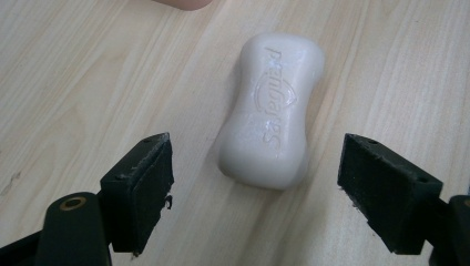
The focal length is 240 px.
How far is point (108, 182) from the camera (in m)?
0.065
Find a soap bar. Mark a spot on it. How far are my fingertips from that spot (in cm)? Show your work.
Where the fingertips would meet: at (255, 149), depth ≈ 11.4 cm
Soap bar: at (262, 140), depth ≈ 12.1 cm
Forward = object depth - fingertip depth = 12.1 - 11.4 = 0.7 cm
Right of the fingertips ≈ 0.4 cm
Down from the fingertips ≈ -0.4 cm
Distance = √(forward² + right² + down²) = √(0.7² + 0.4² + (-0.4)²) = 0.9 cm
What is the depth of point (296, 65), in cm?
13.1
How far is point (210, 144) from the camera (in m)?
0.158
